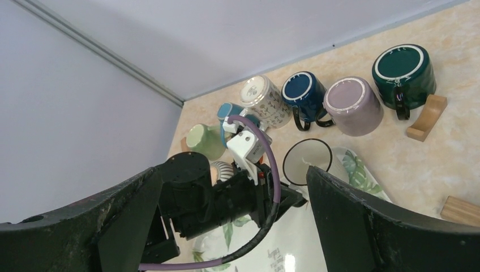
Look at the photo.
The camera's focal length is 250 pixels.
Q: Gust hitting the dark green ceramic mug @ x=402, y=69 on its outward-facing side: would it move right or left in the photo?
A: left
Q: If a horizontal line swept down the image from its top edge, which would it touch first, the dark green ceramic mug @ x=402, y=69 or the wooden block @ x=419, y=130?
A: the dark green ceramic mug
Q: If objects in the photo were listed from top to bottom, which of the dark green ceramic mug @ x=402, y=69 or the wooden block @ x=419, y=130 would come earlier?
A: the dark green ceramic mug
